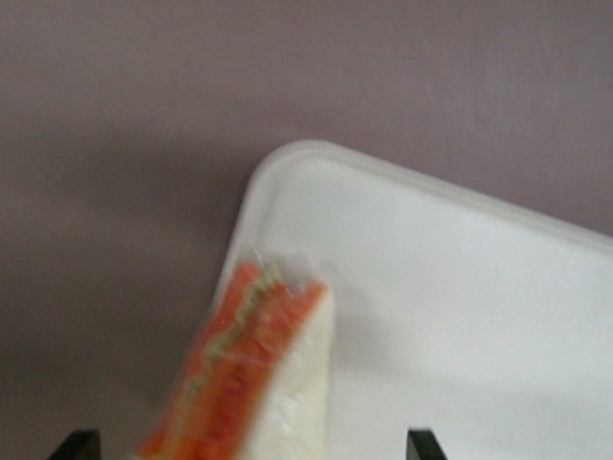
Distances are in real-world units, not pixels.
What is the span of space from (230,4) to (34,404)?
0.825ft

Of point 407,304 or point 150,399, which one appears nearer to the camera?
point 407,304

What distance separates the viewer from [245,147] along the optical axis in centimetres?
28.4

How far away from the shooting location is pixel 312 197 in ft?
0.926

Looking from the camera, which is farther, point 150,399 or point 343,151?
point 150,399

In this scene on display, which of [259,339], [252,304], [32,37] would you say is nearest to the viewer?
[259,339]

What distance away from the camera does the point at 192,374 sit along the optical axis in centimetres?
23.6

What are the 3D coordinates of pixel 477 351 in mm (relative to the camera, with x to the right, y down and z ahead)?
(92, 65, 288)

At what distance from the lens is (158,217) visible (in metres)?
0.295

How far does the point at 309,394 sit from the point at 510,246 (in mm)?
127

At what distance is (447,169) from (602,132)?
80mm

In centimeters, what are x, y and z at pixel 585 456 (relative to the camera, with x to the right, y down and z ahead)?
(15.3, 12.4, 29.2)

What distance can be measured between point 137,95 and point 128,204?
58 mm

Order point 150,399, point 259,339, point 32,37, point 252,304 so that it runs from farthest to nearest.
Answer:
point 150,399 → point 32,37 → point 252,304 → point 259,339

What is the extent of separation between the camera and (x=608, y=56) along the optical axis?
260 millimetres

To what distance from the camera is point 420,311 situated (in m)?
0.287

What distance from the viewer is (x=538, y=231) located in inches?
10.82

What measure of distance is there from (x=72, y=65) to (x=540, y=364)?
294mm

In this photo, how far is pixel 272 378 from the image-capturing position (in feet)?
0.742

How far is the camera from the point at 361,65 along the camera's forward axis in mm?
271

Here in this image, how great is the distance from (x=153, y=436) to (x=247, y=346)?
0.053 m

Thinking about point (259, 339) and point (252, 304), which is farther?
point (252, 304)

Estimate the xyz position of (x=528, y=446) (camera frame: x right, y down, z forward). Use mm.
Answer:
(122, 119, 294)
